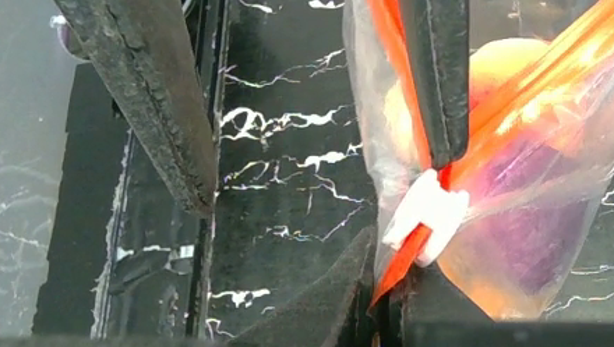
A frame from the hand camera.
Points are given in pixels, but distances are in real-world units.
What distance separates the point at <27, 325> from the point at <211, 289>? I get 0.140 meters.
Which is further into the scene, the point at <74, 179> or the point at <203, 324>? The point at <74, 179> is deeper.
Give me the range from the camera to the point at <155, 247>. Looks like 0.467 meters.
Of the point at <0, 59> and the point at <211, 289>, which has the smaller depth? Going with the point at <211, 289>.
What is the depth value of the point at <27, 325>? 0.476 meters from the camera.
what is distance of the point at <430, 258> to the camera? Estimated at 0.112 meters.
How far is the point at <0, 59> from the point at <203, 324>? Estimated: 0.321 meters.
